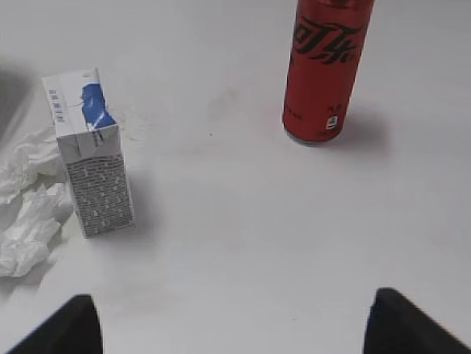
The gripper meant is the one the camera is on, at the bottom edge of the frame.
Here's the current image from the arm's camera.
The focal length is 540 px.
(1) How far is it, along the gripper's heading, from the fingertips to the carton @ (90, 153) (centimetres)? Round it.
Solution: 23 cm
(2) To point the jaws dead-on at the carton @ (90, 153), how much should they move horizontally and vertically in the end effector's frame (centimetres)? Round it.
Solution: left by 9 cm and down by 3 cm
